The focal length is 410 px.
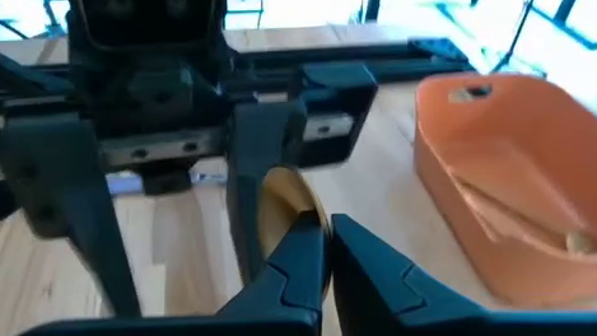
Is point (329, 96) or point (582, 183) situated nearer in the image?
point (329, 96)

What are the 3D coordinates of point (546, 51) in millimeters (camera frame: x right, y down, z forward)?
(1541, -723, 2533)

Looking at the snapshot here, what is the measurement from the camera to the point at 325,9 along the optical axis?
2772mm

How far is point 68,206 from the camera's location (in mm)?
129

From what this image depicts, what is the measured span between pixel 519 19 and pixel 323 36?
245.1 centimetres

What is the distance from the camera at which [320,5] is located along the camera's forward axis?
2.82 metres

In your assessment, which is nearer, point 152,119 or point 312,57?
point 152,119

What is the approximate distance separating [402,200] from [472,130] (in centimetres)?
12.0

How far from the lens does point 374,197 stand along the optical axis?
0.38 metres

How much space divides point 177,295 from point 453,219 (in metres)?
0.22

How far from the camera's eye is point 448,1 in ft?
10.14

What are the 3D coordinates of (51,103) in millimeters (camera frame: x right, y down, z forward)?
(-87, -23, 144)

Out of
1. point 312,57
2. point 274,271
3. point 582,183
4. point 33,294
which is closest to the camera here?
point 274,271

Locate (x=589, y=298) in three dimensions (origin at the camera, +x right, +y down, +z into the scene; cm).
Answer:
(22.0, 9.8, 31.1)

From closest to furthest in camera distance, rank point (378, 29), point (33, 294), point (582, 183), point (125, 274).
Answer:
1. point (125, 274)
2. point (33, 294)
3. point (582, 183)
4. point (378, 29)

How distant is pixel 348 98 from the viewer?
0.18 m

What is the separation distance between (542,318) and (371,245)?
0.155 feet

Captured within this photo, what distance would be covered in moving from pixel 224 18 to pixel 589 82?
2725 mm

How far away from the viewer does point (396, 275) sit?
7.0 cm

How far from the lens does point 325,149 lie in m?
0.21

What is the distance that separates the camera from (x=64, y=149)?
0.13 m

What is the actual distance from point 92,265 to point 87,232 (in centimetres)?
1.0

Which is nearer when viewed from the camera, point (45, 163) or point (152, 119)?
point (45, 163)
